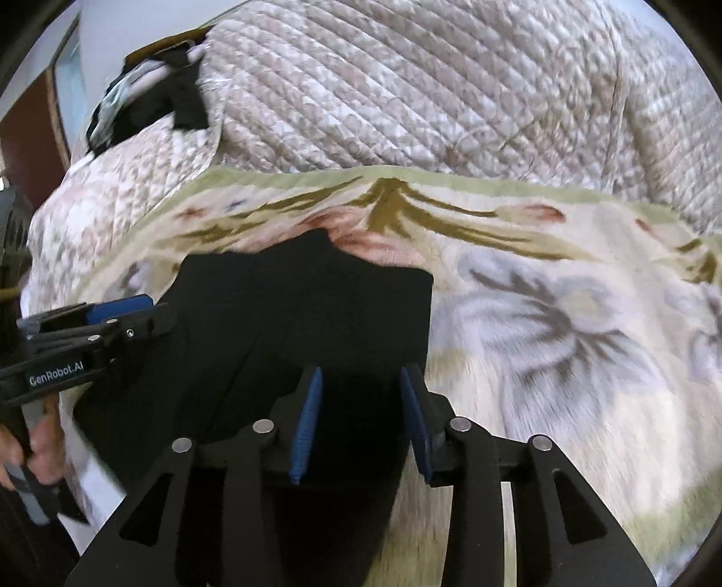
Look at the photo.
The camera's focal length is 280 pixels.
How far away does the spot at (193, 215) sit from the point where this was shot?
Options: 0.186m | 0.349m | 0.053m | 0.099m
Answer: 0.349m
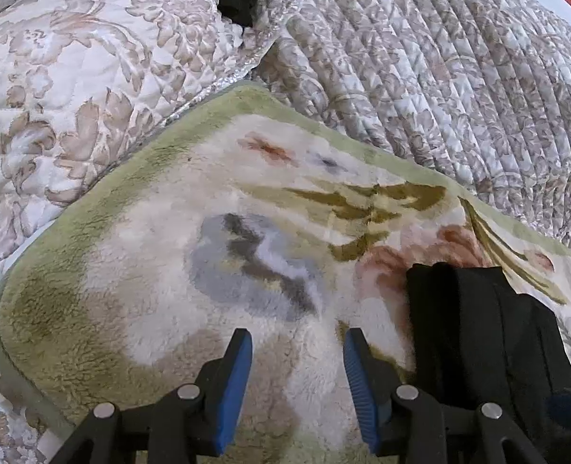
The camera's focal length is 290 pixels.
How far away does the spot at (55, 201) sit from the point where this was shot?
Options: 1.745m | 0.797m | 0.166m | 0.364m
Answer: 0.166m
